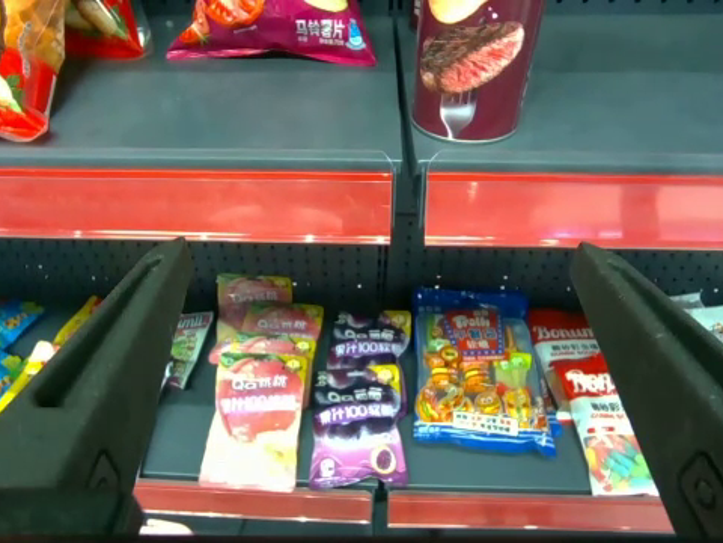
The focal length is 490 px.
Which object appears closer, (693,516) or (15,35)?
(693,516)

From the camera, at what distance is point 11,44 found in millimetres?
303

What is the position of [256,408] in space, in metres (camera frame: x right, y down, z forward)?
(-0.126, 0.165, 0.587)

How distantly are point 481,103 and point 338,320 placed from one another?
47.5 cm

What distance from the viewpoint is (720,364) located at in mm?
88

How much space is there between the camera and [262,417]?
0.582m

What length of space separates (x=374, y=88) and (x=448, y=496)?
43.6 cm

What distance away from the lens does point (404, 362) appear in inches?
25.89

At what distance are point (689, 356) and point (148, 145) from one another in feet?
0.926

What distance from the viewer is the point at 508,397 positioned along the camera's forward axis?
0.598m

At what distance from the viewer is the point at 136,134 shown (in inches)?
11.67

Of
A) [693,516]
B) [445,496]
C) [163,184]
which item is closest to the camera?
[693,516]

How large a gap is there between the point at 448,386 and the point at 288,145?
1.364ft

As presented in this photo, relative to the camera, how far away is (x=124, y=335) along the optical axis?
0.088m

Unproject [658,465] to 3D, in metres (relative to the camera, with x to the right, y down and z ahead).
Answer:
(0.055, 0.036, 0.092)

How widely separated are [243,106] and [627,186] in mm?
237

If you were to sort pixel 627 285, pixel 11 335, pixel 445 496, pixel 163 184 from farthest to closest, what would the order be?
pixel 11 335 > pixel 445 496 > pixel 163 184 > pixel 627 285

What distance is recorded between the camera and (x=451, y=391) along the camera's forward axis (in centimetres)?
60.1

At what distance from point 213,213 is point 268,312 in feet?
1.484

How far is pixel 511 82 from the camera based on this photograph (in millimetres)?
265

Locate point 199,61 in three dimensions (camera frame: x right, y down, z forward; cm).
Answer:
(-13.3, -17.2, 40.1)

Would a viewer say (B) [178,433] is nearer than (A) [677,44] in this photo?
No

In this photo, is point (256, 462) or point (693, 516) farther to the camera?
point (256, 462)
